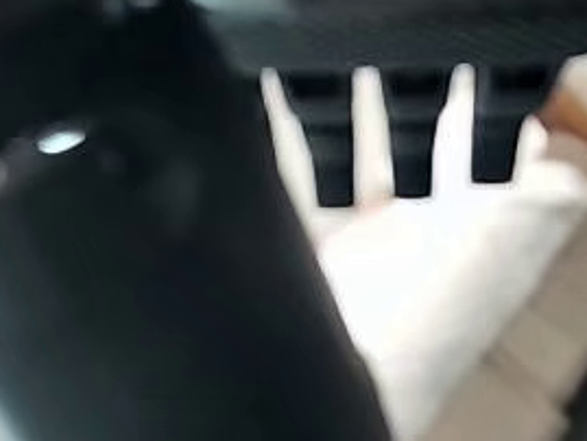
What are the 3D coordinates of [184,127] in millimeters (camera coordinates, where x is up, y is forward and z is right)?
(9, 63, -10)

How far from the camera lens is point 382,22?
0.07 m

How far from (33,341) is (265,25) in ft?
0.12

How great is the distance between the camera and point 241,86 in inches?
2.60

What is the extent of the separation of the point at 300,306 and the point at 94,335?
0.02 m

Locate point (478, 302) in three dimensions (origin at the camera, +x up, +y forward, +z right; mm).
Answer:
(-153, 1182, 345)

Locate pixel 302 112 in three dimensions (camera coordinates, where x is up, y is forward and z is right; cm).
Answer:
(1.9, 11.4, 0.2)

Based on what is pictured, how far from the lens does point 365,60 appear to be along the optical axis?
0.240 ft

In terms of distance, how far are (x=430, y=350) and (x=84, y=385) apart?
3.507ft

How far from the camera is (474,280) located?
121.9cm

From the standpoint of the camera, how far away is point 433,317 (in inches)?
44.99

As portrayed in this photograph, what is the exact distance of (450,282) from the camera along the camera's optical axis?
1.21 meters

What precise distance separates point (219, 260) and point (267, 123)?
0.02 m

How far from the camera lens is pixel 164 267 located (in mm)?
67

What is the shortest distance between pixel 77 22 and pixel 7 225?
0.02 meters

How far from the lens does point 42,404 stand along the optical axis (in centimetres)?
7.1

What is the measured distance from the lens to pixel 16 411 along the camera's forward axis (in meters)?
0.07
